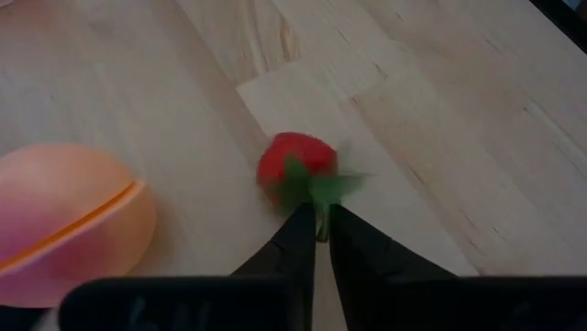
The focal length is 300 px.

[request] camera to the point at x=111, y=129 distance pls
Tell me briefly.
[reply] 0.137 m or so.
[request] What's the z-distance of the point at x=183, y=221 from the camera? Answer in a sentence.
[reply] It's roughly 0.126 m from the lens.
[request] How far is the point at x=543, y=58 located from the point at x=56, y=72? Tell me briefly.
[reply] ~0.270 m
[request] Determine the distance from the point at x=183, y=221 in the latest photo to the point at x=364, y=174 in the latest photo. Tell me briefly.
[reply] Around 0.084 m, point to point.
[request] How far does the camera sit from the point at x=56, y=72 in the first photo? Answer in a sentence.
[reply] The point at x=56, y=72 in the first photo sits about 0.145 m away.
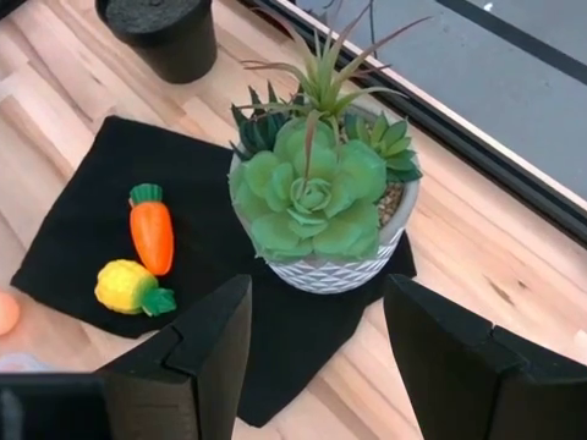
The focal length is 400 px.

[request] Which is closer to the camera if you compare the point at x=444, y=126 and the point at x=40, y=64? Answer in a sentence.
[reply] The point at x=444, y=126 sits closer.
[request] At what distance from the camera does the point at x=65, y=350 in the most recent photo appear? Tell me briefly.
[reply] About 0.380 m.
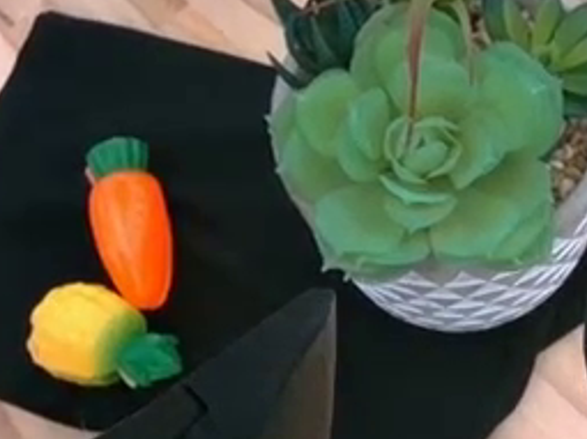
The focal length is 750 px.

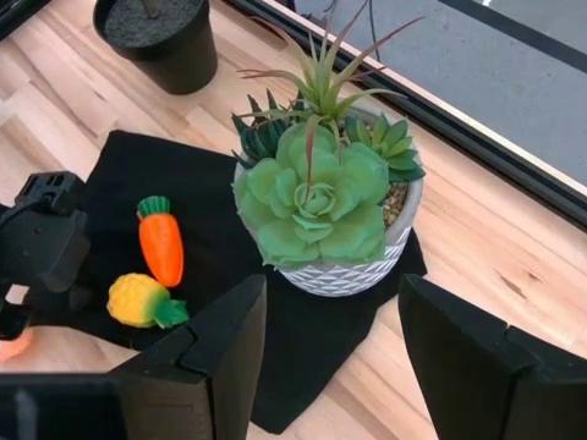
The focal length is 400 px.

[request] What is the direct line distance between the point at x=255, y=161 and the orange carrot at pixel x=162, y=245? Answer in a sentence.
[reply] It's about 0.168 m.
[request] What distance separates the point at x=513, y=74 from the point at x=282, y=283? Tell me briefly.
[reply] About 1.460 m apart.
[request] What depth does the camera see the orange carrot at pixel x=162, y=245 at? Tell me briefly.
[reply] 0.386 m or so.
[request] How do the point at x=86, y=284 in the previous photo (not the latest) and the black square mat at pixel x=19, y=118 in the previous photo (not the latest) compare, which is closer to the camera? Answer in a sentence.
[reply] The nearer one is the point at x=86, y=284 in the previous photo (not the latest).
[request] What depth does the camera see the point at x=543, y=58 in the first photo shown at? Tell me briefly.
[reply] 0.177 m or so.
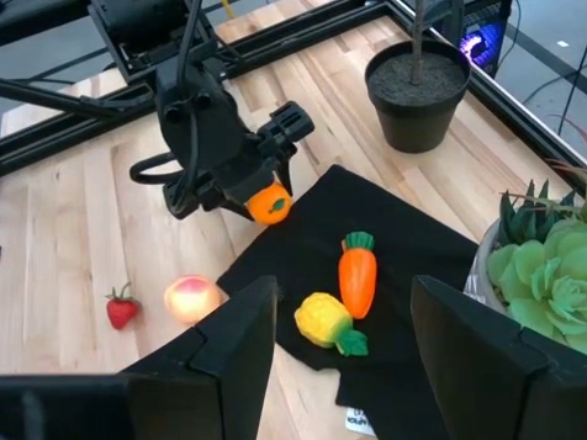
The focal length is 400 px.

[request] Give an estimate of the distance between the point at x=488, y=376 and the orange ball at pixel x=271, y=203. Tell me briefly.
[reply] Somewhere around 0.389 m.
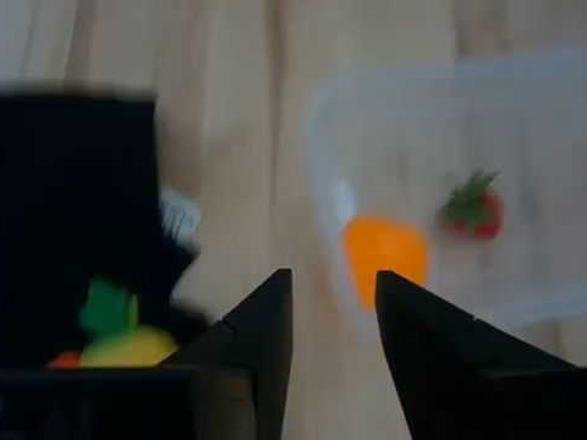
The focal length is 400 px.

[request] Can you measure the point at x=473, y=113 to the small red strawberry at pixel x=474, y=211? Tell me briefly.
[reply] Roughly 0.088 m in a straight line.
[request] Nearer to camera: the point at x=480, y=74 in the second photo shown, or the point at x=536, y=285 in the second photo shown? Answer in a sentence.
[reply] The point at x=536, y=285 in the second photo shown sits closer.
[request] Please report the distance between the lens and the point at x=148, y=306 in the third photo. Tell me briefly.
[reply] Maybe 0.395 m.
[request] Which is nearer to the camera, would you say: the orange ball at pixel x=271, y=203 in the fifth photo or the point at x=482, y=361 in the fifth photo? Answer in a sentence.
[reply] The closer one is the point at x=482, y=361 in the fifth photo.
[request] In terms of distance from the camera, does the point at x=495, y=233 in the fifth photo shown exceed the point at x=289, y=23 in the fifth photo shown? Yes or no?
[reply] No.
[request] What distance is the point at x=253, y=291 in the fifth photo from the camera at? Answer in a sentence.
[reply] I'd say 0.094 m.
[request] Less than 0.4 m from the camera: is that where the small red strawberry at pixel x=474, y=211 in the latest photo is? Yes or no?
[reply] Yes.
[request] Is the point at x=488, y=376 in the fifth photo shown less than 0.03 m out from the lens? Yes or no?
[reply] No.
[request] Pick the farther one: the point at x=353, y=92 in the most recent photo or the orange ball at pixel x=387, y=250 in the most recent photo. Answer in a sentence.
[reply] It would be the point at x=353, y=92 in the most recent photo.
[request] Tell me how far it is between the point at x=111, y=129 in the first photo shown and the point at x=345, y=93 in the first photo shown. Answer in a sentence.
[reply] They're about 0.116 m apart.
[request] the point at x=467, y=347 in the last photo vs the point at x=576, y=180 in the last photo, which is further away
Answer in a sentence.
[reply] The point at x=576, y=180 in the last photo is more distant.
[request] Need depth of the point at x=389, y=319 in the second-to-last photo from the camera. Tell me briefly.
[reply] 0.401 m, roughly.
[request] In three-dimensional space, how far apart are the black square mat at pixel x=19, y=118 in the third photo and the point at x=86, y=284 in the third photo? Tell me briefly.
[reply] About 0.138 m.
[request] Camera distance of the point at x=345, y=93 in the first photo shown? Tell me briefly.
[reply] 0.155 m or so.
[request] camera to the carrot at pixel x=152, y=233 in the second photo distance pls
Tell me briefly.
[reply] Roughly 0.381 m from the viewpoint.
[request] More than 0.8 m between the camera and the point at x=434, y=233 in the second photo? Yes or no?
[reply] No.
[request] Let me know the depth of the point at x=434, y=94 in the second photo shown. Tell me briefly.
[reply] Estimated at 1.477 m.
